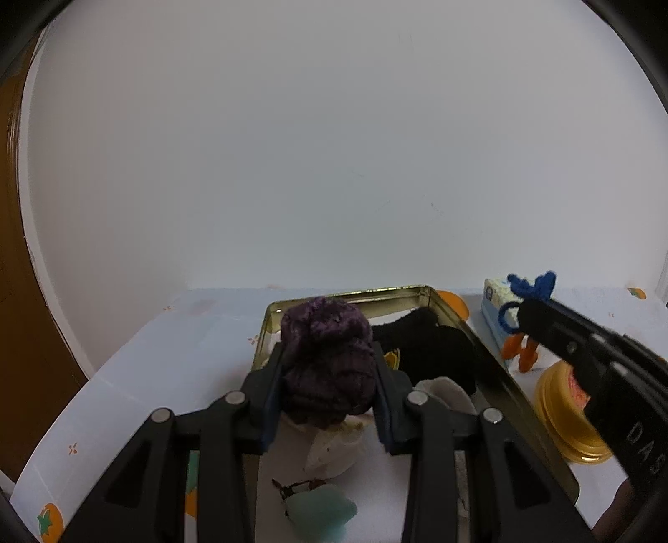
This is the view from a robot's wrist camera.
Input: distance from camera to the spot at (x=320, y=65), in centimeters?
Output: 25.0
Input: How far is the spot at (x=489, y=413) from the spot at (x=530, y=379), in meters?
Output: 0.200
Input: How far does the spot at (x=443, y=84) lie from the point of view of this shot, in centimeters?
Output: 23.7
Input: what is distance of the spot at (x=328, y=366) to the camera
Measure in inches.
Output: 3.7
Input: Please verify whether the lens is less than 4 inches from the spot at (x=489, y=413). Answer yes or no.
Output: yes
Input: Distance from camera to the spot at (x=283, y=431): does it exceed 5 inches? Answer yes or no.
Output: yes
